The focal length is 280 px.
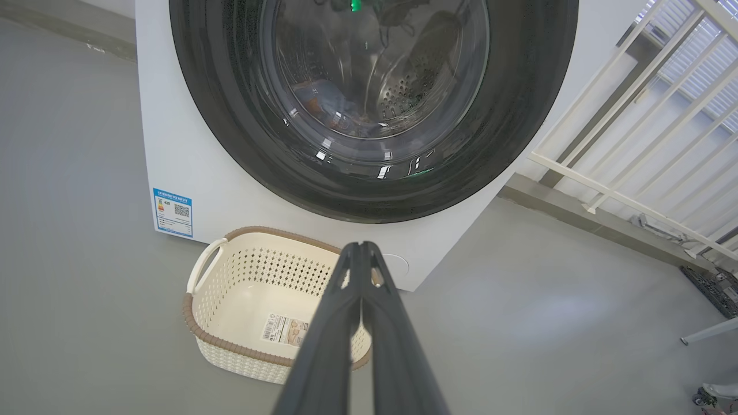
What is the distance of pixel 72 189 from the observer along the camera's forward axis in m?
0.55

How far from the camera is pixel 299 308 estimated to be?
540mm

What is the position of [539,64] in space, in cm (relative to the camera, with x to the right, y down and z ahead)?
(20.1, -16.1, 31.9)

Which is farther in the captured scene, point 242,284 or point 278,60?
point 242,284

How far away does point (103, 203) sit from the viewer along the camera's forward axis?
0.55 m

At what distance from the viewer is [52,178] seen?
0.55m

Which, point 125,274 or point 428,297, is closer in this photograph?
point 125,274

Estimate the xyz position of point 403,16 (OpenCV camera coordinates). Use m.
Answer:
(0.046, -0.232, 0.344)

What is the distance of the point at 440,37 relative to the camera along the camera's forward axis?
0.35 meters

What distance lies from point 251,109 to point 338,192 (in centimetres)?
16.6

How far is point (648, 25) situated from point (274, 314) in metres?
1.66

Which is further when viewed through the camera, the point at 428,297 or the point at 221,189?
the point at 428,297

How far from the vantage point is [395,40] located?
14.35 inches

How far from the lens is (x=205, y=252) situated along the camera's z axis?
402 millimetres

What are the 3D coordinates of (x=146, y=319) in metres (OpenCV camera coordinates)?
(-0.353, 0.186, 0.436)

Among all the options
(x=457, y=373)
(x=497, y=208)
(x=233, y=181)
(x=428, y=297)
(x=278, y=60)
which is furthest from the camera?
(x=497, y=208)

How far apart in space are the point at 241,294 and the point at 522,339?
2.218 ft

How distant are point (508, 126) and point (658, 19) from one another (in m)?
1.31

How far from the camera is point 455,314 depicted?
2.237 feet

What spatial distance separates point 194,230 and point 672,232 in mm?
2456

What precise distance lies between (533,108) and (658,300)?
1.44 metres

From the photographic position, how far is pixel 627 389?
0.70 m

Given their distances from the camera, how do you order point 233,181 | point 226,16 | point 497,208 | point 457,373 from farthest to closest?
point 497,208, point 457,373, point 233,181, point 226,16
